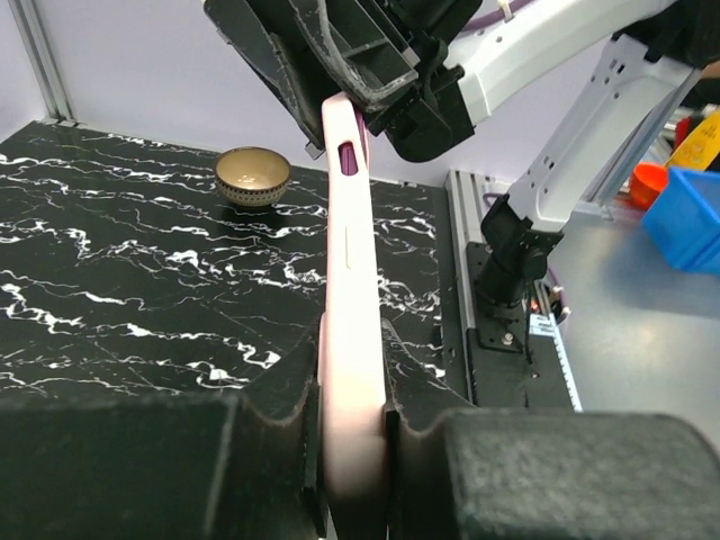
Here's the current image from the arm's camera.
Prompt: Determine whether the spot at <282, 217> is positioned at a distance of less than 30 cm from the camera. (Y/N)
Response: N

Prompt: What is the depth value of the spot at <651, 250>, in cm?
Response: 76.5

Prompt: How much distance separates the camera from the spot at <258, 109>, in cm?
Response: 77.6

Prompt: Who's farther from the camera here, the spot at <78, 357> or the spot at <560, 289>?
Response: spot at <560, 289>

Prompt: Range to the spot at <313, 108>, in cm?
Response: 18.3

